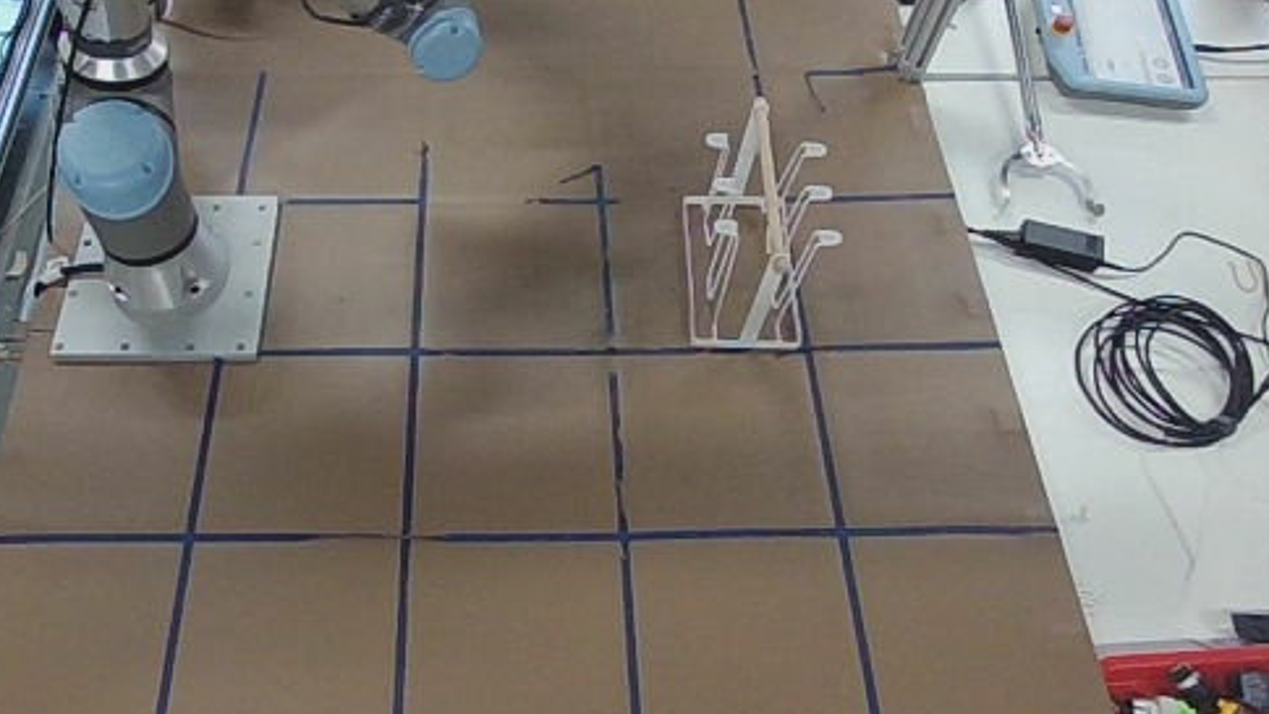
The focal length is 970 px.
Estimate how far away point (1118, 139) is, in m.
1.443
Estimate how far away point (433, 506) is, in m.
1.083
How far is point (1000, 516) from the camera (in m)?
1.063
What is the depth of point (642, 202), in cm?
129.4
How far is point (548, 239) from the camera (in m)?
1.264
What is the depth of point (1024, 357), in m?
1.259
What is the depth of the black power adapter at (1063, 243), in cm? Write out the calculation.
Edge pixels: (1022, 235), (1104, 251)
Real size ≈ 11.1 cm
Size in pixels = √((1104 - 1022)² + (251 - 235)²) = 84 px
Depth = focal length × real size / size in pixels = 970 × 11.1 / 84 = 128.2 cm
